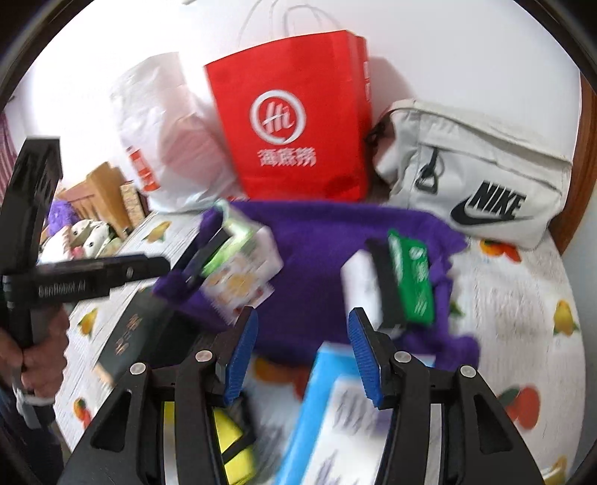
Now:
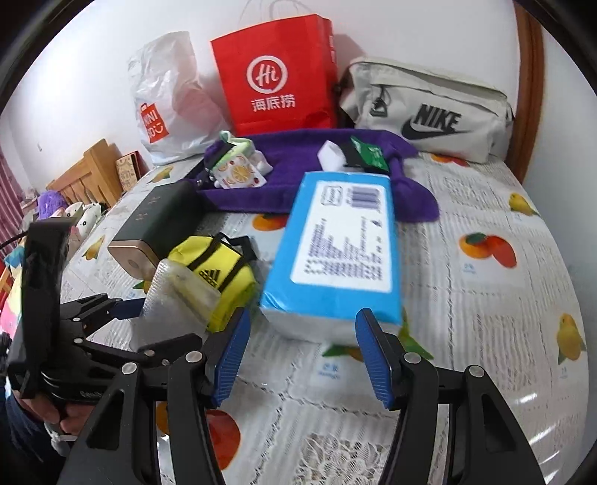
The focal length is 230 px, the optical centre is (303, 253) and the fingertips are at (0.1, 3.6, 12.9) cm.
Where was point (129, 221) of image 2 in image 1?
[110, 347]
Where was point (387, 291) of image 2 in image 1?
out of view
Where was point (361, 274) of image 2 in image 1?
out of view
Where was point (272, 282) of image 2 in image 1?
out of view
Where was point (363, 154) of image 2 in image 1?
[404, 284]
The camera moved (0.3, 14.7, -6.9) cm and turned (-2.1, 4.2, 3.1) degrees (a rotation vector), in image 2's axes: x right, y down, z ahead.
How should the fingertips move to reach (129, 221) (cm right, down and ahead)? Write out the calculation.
Match in image 1: (110, 347)
Lens distortion: too large to triangulate
Estimated depth ≈ 22.4 cm
Right of the camera ≈ -21.6 cm
Down from the camera ≈ -4.0 cm
Offset = (right, down, depth) − fingertips = (-21.6, -4.0, 22.4) − (0.1, 3.6, 12.9) = (-21.7, -7.6, 9.5) cm
If I closed now, would that point be between the fingertips? no
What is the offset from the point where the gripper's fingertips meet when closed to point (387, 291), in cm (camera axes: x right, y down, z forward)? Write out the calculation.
Match in image 1: out of view, so can't triangulate
Estimated depth ≈ 13.3 cm
Right of the camera ≈ 5.1 cm
Down from the camera ≈ 2.3 cm
Offset = (right, down, depth) − fingertips = (5.1, 2.3, 13.3) − (0.1, 3.6, 12.9) = (5.0, -1.3, 0.4) cm
If I closed now, would that point be between the fingertips? no
